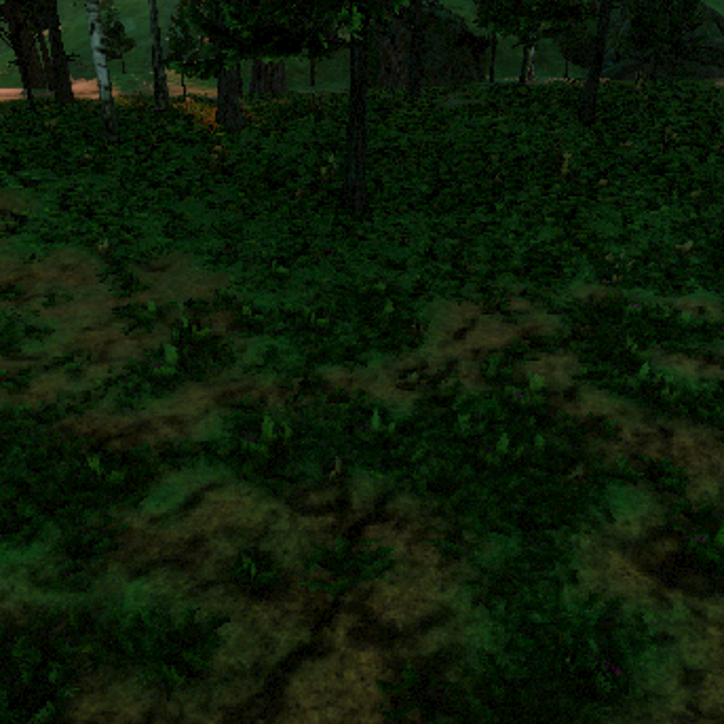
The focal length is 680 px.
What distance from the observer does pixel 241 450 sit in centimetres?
905

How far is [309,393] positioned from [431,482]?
314 cm

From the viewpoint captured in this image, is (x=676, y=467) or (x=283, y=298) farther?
(x=283, y=298)

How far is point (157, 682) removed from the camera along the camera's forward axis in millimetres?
5715

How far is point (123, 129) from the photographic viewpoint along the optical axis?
2036cm

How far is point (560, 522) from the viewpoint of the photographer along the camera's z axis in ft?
25.9

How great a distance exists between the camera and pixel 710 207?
63.9 feet

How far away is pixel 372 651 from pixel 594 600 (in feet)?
7.56

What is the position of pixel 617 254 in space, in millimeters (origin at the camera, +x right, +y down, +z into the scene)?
(6011, -2482, 16988)

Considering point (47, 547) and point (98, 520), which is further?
point (98, 520)

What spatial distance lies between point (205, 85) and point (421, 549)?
38.8 m

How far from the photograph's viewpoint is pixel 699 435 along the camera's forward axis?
9.53 meters

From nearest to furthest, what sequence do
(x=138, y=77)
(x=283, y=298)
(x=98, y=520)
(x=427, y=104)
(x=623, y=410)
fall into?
(x=98, y=520), (x=623, y=410), (x=283, y=298), (x=427, y=104), (x=138, y=77)

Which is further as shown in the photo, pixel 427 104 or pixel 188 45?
pixel 188 45

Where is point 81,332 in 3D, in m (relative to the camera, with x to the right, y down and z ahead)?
(-5.34, -0.53, 12.49)

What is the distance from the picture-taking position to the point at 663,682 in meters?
5.89

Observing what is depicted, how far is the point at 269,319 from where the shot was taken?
13.5 meters

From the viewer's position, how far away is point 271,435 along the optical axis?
9028 millimetres

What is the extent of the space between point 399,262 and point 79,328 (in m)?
7.11

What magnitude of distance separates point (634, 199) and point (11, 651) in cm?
1854

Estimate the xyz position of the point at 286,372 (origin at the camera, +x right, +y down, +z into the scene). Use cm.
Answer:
(-135, 22, 1159)

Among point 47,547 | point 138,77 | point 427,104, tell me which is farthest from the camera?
point 138,77

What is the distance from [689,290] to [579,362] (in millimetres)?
5203
